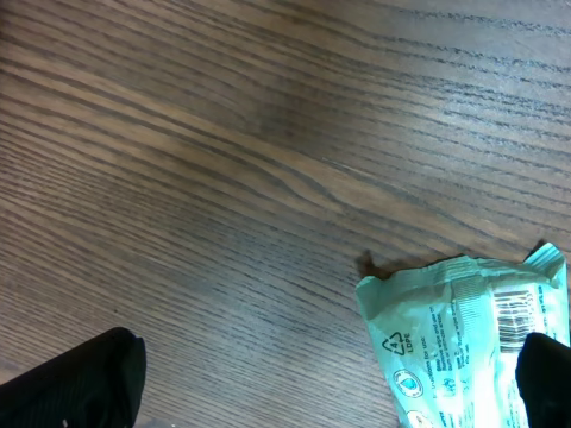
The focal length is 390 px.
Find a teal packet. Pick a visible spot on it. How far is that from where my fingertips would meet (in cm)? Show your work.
Where the fingertips would meet: pixel (319, 351), depth ≈ 9.5 cm
Teal packet: pixel (453, 313), depth ≈ 14.6 cm
Forward = object depth - fingertip depth = 14.6 - 9.5 = 5.1 cm
Right of the fingertips ≈ 5.0 cm
Down from the fingertips ≈ 0.4 cm
Straight-line distance = √(forward² + right² + down²) = √(5.1² + 5.0² + 0.4²) = 7.2 cm
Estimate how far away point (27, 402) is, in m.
0.062
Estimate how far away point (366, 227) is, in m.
0.162
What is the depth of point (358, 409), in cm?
18.8
